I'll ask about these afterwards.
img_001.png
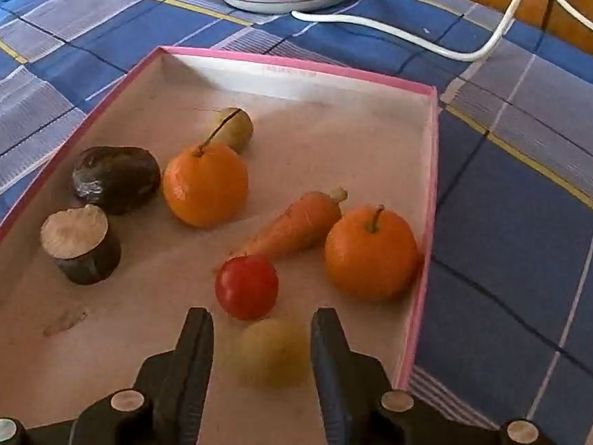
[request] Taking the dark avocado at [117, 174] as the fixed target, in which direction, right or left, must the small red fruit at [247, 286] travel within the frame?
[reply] Left.
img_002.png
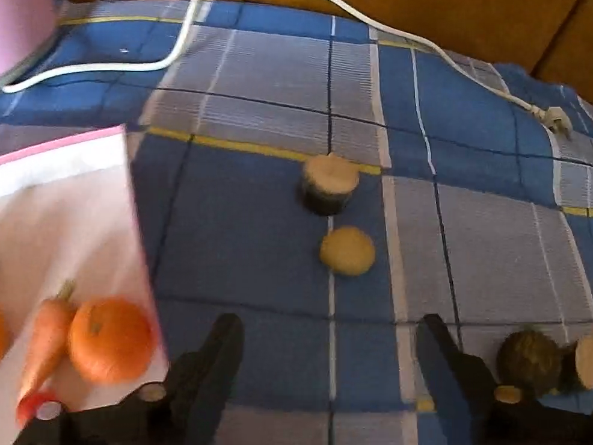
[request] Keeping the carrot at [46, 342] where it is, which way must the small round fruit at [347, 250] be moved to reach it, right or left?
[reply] Left.
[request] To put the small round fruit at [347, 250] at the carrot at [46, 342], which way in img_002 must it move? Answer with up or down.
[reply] Down.
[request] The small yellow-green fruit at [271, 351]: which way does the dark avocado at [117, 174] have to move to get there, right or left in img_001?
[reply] Right.
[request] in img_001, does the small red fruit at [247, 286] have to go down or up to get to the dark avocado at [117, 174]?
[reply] Up.
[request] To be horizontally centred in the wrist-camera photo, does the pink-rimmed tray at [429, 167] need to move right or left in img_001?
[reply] Left.
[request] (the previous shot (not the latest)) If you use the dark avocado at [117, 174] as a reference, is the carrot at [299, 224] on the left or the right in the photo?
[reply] Right.
